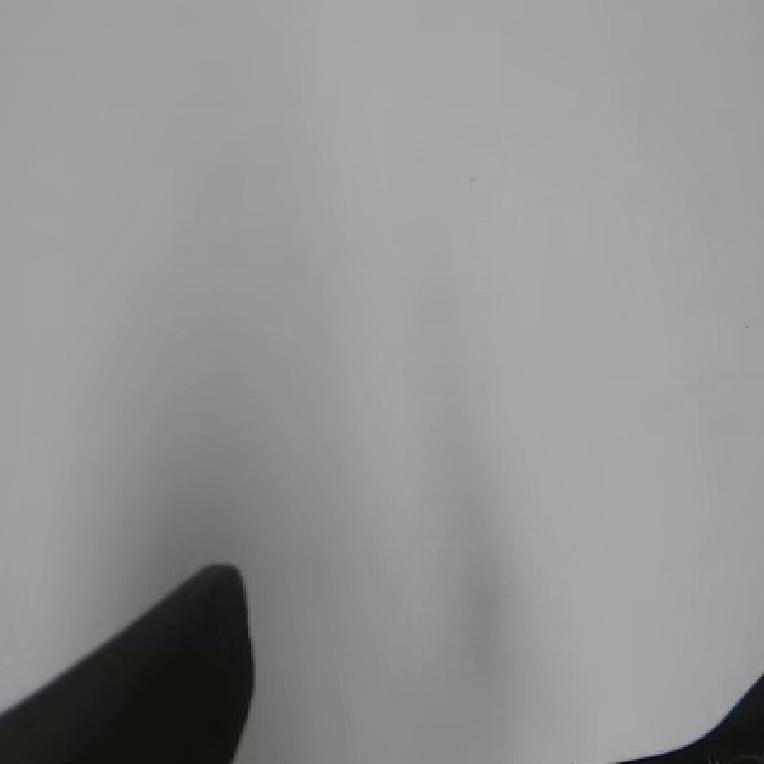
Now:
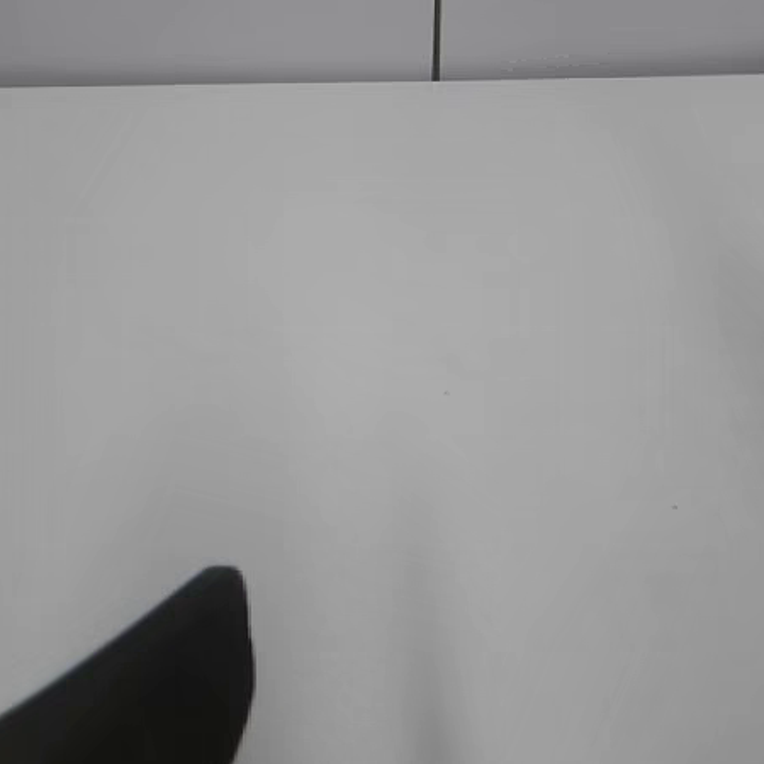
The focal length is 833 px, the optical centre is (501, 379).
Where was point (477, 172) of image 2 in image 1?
out of view
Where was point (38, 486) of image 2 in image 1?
[2, 319]
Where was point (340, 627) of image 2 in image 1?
[360, 485]
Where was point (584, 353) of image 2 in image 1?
[640, 131]
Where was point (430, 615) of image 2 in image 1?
[459, 470]
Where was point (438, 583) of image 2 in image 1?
[467, 433]
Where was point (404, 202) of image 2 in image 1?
out of view
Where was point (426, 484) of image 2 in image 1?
[450, 312]
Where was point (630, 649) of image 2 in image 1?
[681, 507]
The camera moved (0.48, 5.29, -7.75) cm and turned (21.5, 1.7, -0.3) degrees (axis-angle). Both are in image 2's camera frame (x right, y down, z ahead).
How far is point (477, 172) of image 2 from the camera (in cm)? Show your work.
Same point in image 1: out of view, so can't triangulate
Depth ≈ 61.5 cm
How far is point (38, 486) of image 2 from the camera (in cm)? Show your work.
Same point in image 1: (2, 319)
Lens distortion: small
Without the rotation = (2, 319) rotated by (-21.5, -1.7, 0.3) degrees = (-56, 639)
Shift in y = 639 - 486 = 153 px
Pixels from centre = 639 - 379 = 260 px
Depth = (focal length * move down - pixels from centre * move ahead) / shift = (833 * 5.29 - 260 * (-7.75)) / 153 = (4406.57 - (-2015)) / 153 = 6421.57 / 153 = 42.0 cm
